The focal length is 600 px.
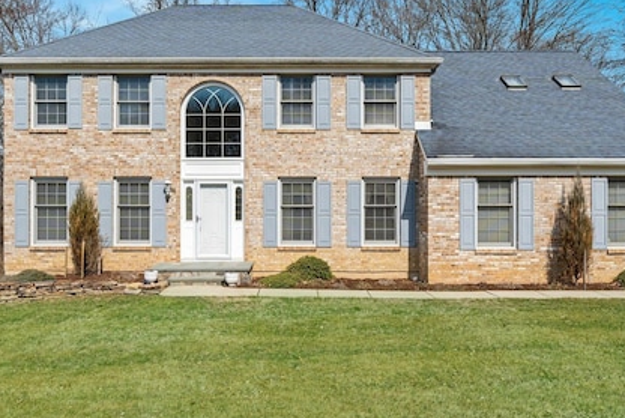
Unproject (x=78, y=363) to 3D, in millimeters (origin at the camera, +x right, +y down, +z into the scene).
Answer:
(-3092, 2037, 7897)

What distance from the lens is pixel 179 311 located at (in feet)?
36.3

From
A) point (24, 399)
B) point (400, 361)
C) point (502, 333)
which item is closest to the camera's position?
point (24, 399)

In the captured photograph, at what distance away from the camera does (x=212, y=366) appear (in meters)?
7.55

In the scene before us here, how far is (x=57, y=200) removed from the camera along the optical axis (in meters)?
16.6

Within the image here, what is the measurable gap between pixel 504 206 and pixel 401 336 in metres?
7.48

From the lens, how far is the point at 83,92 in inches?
650

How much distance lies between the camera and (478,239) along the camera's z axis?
15518 mm

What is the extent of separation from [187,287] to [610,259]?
10616 mm

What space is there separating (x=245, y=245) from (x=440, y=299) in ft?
20.1

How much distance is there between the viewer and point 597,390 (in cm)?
651

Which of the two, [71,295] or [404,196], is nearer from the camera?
[71,295]

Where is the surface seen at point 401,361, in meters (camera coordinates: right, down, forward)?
(1.14, 1.95, 7.71)

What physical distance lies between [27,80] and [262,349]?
12.0m

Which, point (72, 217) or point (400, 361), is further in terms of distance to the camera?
point (72, 217)

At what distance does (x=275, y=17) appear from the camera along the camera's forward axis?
762 inches

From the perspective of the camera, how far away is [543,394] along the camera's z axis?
20.8 feet

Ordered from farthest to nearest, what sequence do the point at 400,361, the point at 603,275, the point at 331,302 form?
the point at 603,275, the point at 331,302, the point at 400,361

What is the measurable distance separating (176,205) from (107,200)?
1.88 metres

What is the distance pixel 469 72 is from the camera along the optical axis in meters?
19.8

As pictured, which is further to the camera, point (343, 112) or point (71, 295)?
point (343, 112)

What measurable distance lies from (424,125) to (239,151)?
16.8ft

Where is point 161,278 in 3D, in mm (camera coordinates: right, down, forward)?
(-3756, 1736, 14901)
